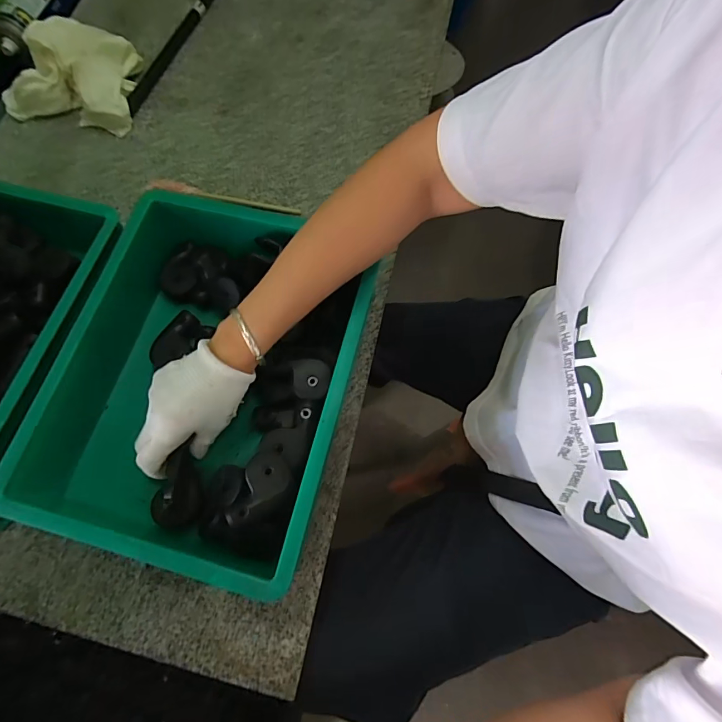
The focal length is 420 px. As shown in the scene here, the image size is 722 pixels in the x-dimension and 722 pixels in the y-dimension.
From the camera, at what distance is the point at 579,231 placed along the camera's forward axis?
0.320 m

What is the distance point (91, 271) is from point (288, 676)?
0.427 metres

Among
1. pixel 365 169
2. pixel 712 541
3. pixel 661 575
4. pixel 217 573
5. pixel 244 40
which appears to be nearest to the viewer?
pixel 712 541

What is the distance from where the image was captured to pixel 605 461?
11.08 inches

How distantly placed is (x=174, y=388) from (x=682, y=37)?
387mm

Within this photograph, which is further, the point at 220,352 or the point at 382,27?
the point at 382,27

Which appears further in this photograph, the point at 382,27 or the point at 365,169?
the point at 382,27

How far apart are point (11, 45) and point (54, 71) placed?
0.556 feet

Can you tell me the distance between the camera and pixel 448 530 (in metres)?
0.473

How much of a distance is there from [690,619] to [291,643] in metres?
0.294

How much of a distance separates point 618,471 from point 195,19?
818 mm

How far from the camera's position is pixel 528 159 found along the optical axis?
287 millimetres

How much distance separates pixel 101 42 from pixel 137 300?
15.19 inches

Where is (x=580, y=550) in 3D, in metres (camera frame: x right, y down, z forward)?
(0.205, 0.180, 0.404)

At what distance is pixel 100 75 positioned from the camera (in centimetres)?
55.8

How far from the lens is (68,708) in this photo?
0.943 ft

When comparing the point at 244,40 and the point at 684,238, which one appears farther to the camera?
the point at 244,40

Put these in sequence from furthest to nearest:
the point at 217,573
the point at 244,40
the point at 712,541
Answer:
the point at 244,40 > the point at 217,573 > the point at 712,541

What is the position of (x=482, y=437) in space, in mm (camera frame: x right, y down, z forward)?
(137, 90, 486)

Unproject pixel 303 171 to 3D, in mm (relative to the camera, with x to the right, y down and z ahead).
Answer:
(-78, -247, 559)

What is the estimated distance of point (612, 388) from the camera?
0.921ft

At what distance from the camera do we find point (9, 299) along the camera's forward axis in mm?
393

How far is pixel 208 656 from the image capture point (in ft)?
1.158
